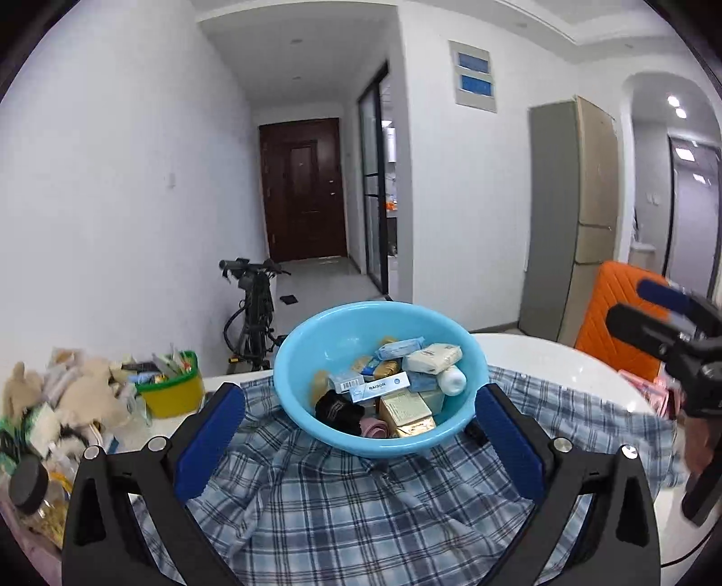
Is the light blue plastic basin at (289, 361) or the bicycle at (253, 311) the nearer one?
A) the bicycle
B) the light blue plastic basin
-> B
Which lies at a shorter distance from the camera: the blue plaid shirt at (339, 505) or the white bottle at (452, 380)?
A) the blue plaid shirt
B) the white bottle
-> A
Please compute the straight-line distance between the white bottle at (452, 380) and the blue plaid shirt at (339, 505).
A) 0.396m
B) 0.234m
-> B
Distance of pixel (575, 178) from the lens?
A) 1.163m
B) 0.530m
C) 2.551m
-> A
